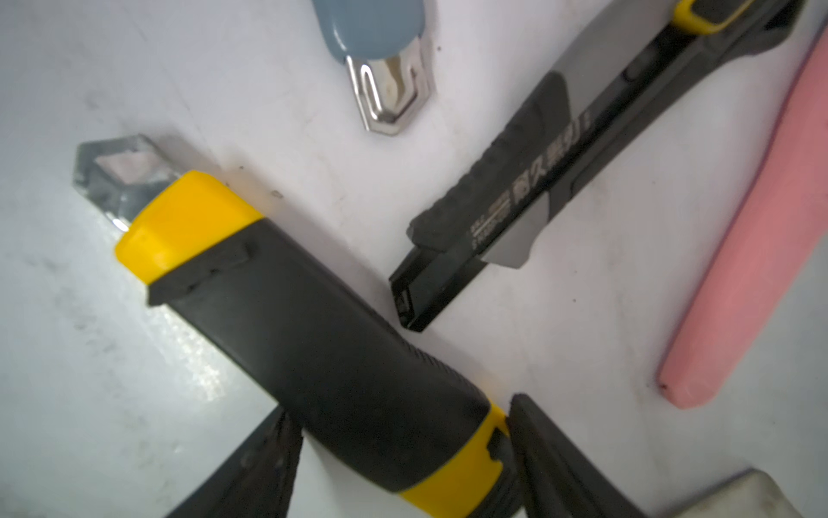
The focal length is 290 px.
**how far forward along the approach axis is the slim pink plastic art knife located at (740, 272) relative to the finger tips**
4 cm.

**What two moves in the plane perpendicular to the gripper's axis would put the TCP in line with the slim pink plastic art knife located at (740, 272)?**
13 cm to the right, then 3 cm up.

